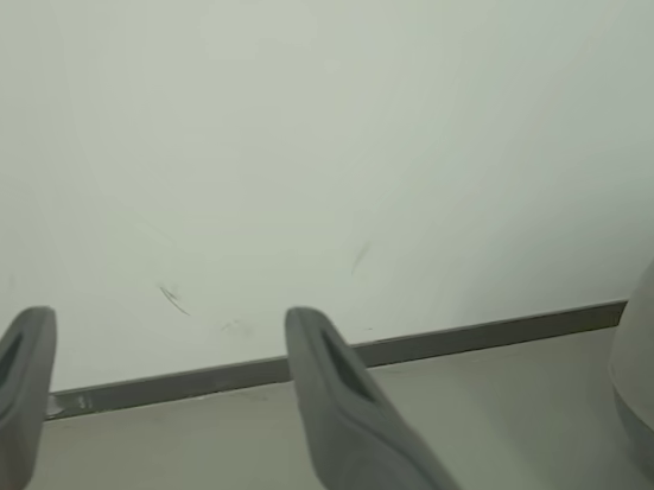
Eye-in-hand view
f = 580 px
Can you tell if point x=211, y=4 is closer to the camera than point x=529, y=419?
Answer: Yes.
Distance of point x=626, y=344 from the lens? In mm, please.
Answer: 704
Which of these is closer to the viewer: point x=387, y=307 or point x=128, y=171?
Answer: point x=128, y=171
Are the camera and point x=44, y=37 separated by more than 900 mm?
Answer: No.
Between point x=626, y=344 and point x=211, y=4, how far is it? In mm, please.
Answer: 590
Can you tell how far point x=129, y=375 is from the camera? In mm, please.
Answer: 809
